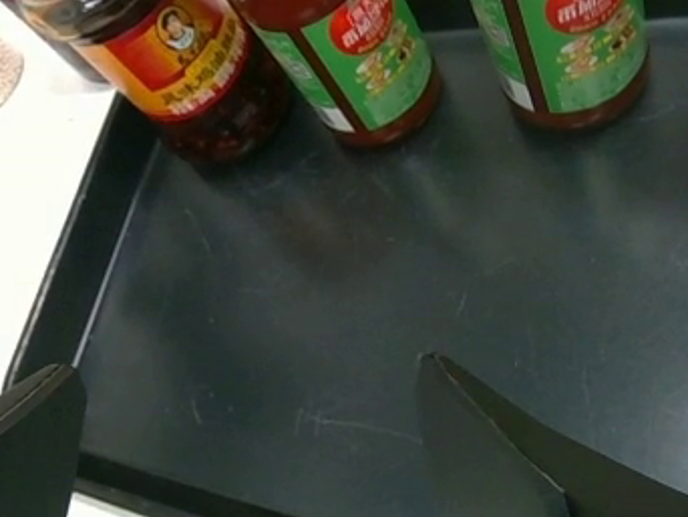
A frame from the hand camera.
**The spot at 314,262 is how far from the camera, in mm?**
325 millimetres

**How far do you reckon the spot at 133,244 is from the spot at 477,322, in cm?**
17.0 centimetres

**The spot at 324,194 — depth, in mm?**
338 millimetres

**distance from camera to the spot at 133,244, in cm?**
36.8 centimetres

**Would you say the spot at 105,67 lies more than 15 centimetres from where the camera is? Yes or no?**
yes

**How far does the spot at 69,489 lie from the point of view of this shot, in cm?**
13.7 centimetres

